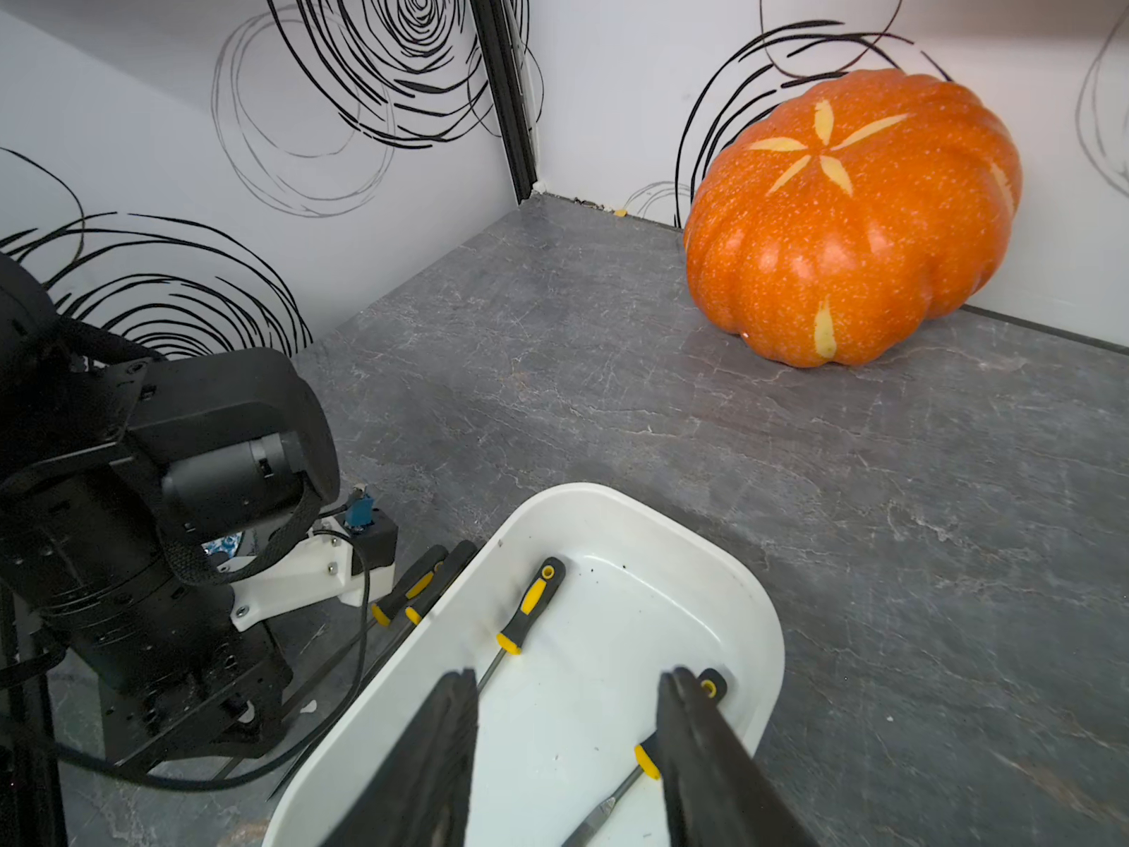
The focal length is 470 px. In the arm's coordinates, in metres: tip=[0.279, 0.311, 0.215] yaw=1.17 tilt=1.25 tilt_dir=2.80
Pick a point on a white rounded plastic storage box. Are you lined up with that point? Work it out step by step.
White rounded plastic storage box: at (746, 587)
Going straight down, the gripper lands at: (646, 829)
Gap right in the image ≈ 0.064 m
Gap up in the image ≈ 0.084 m
Image right, in the arm's axes = (cos(yaw), sin(yaw)) = (cos(1.17), sin(1.17)) = (0.390, 0.921)
Image up, in the arm's axes = (-sin(yaw), cos(yaw)) = (-0.921, 0.390)
Move = gap right × image right + gap up × image up = 0.064 × (0.390, 0.921) + 0.084 × (-0.921, 0.390) = (-0.052, 0.092) m
Goal = tip + move = (0.279, 0.311) + (-0.052, 0.092) = (0.227, 0.403) m
Distance to move = √((-0.052)² + 0.092²) = 0.106 m
Lined up (within 0.02 m)? 0.106 ≥ 0.02, so no
